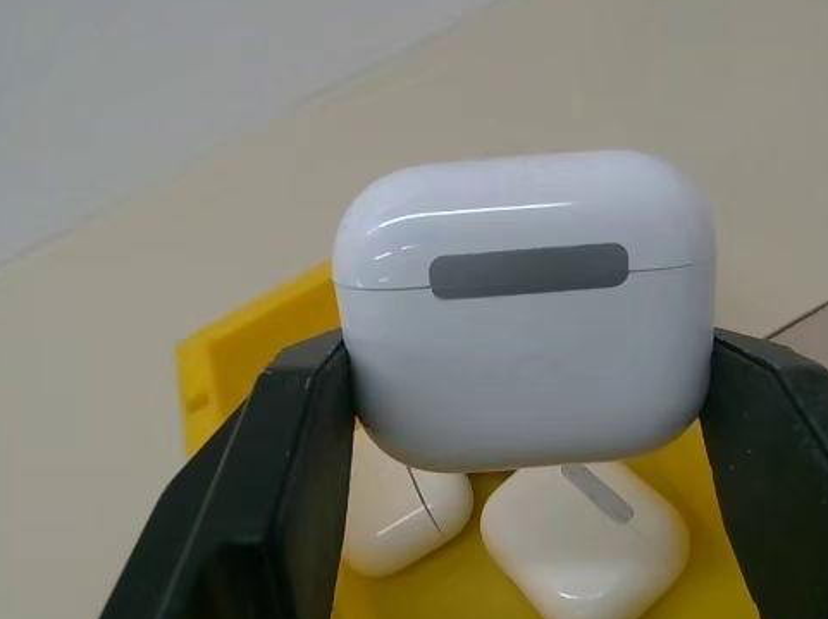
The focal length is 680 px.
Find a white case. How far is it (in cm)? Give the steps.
Position in the image: (527, 294)
Edge pixels: (343, 327), (711, 295)
Size in the image = √((711 - 343)² + (327 - 295)²) = 369 px
Physical size ≈ 4.7 cm
Distance = focal length × physical size / size in the image = 680 × 4.7 / 369 = 8.7 cm
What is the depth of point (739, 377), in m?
0.083
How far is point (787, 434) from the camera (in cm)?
7.1
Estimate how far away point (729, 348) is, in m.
0.087
